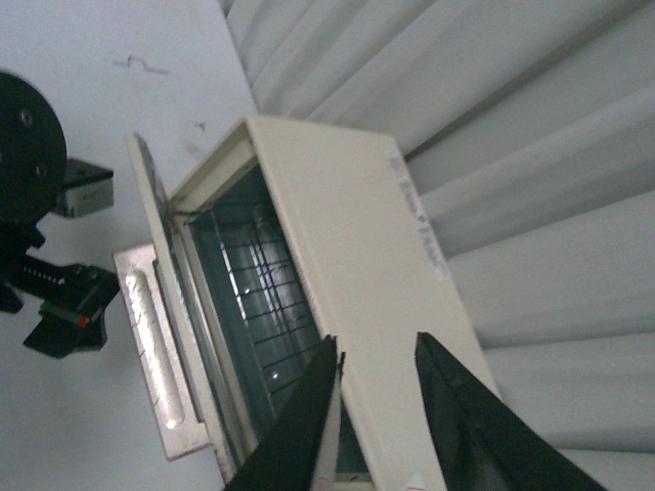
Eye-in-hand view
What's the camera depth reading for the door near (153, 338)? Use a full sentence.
From the viewpoint of this photo, the door near (153, 338) is 9.9 inches away.
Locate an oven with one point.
(349, 224)
